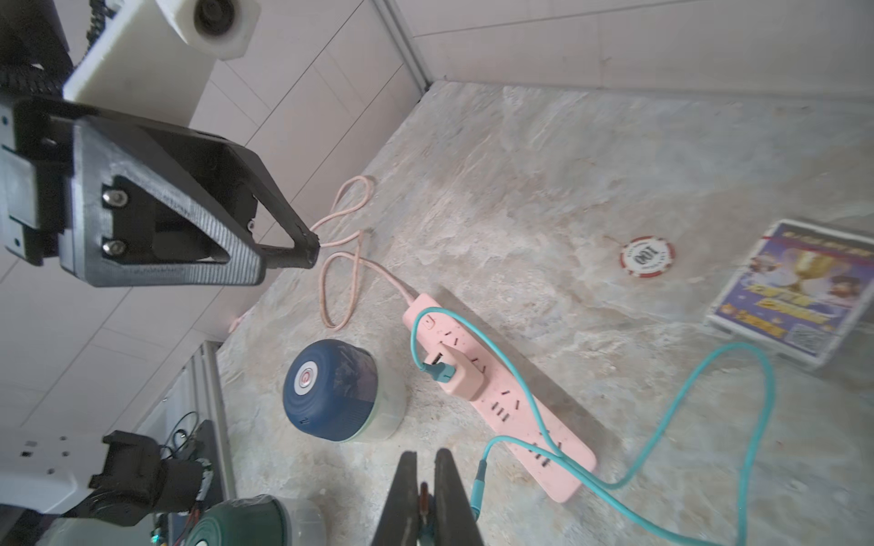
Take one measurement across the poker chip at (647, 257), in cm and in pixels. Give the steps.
Actual size: about 3.9 cm
Edge pixels: (647, 236), (647, 277)
Size in the image = 277 - 236 = 41 px
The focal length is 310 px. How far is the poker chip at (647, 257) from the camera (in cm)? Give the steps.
Distance = focal length * actual size / size in the image = 310 * 3.9 / 41 = 29.5 cm
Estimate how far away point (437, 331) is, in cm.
33.9
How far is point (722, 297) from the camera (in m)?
0.228
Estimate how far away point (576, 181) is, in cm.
36.1
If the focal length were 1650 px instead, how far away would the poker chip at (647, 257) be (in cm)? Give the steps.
Distance = focal length * actual size / size in the image = 1650 * 3.9 / 41 = 157.0 cm
